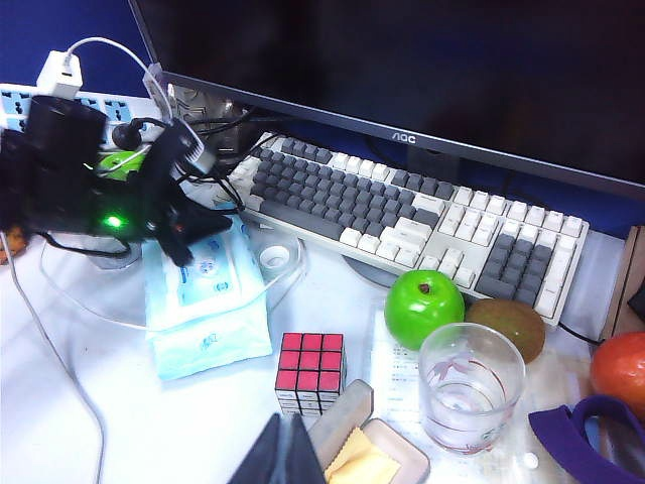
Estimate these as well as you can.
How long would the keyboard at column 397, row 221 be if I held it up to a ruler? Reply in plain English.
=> Best guess, 43.3 cm.
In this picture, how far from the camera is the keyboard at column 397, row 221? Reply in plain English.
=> 54.3 cm.
